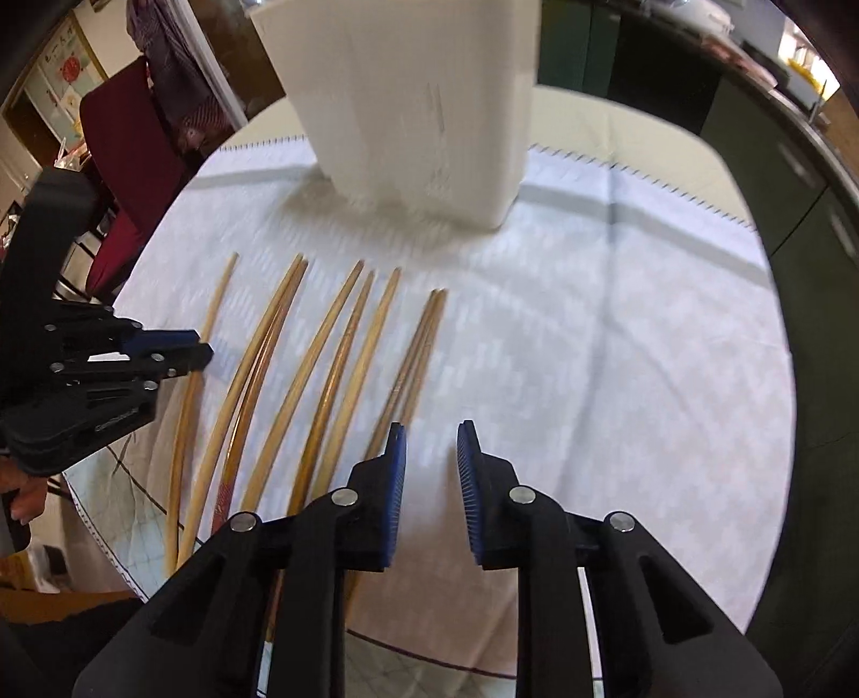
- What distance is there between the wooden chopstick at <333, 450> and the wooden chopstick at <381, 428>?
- 2.7 cm
